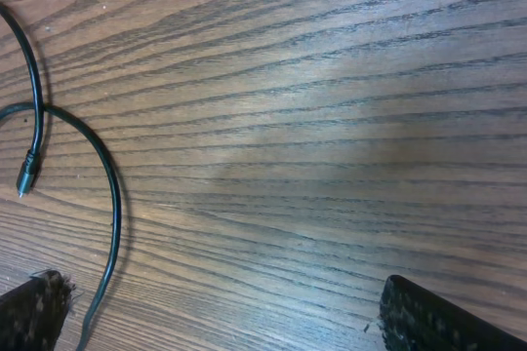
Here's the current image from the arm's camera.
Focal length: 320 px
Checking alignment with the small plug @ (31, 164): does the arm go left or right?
Left
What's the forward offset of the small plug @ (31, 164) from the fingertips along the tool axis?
12.7 cm
